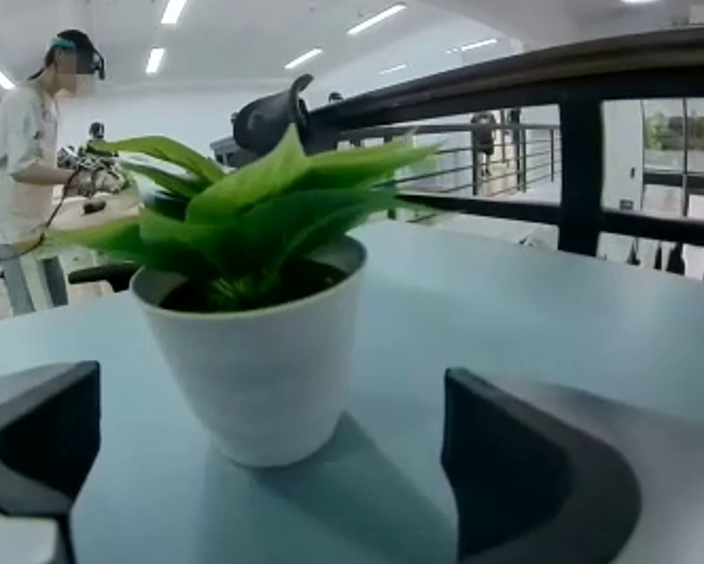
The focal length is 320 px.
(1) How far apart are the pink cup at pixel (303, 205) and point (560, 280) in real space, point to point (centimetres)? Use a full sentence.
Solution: I can't tell, because I don't see any pink cup.
(2) Could you estimate how far point (266, 338) is from the camera (centimetres)? Tell me briefly.
Solution: The camera is separated from point (266, 338) by 10.4 cm.
(3) Find the distance between the white pot at pixel (259, 357) and the camera. Answer in centimetres. Use a full sentence.
Solution: From the viewpoint of this photo, the white pot at pixel (259, 357) is 10.8 cm away.
